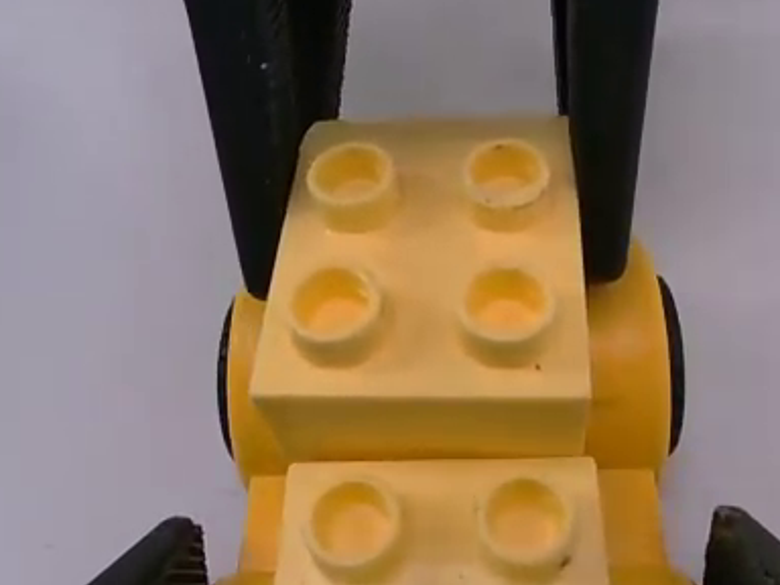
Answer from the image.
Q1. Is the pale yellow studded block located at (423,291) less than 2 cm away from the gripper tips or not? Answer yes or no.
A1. no

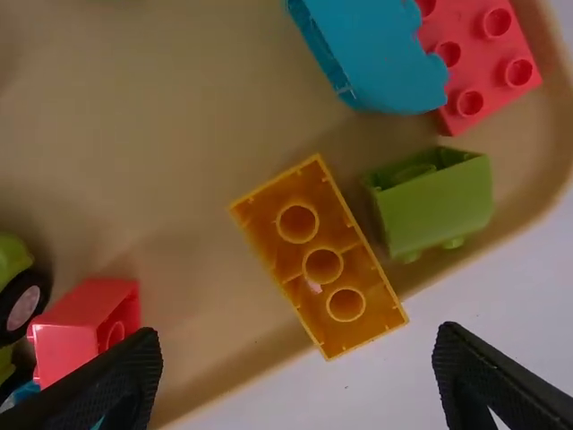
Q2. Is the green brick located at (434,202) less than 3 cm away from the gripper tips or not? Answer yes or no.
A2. no

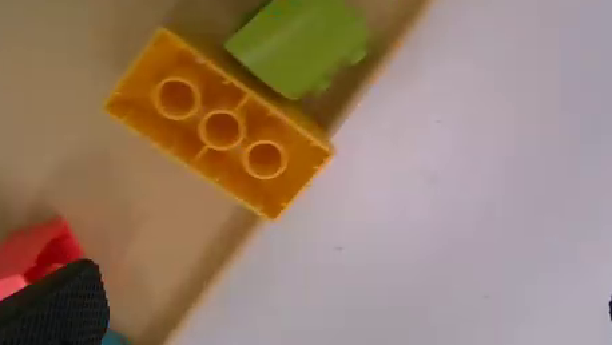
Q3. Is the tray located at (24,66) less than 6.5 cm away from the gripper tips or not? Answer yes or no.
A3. no

